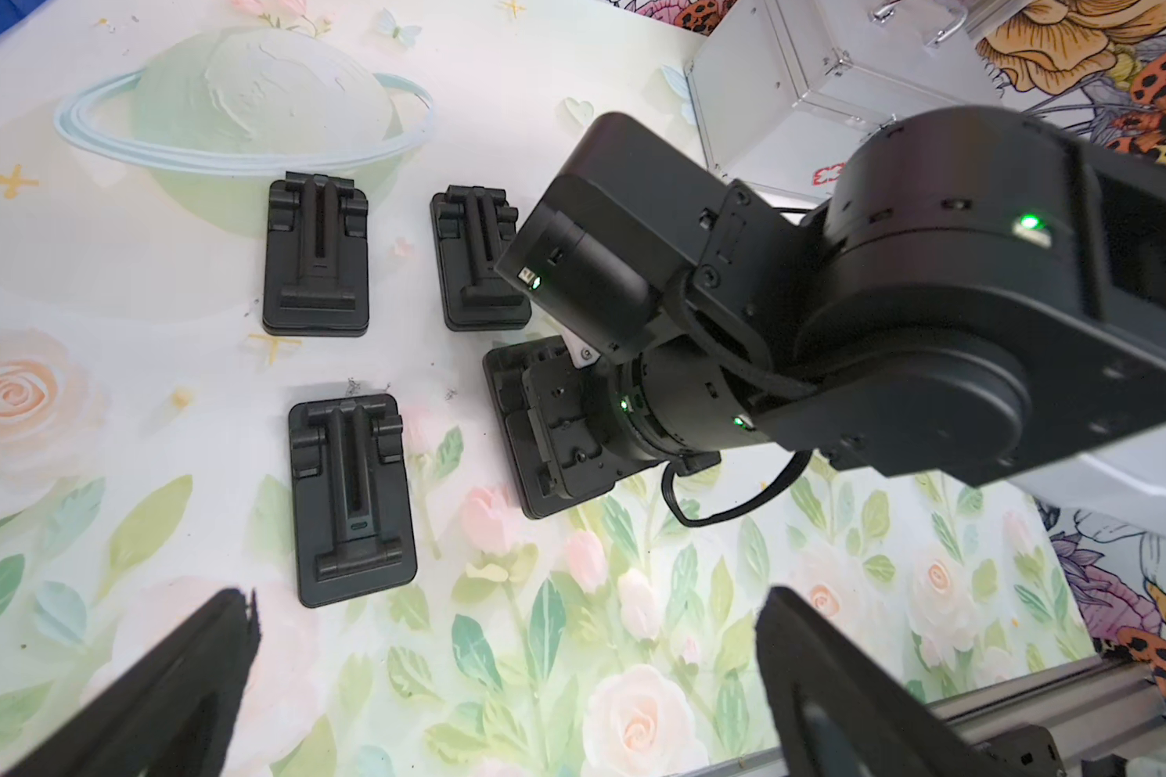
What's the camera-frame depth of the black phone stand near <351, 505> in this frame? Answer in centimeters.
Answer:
31.6 centimeters
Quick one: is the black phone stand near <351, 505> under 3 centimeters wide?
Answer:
no
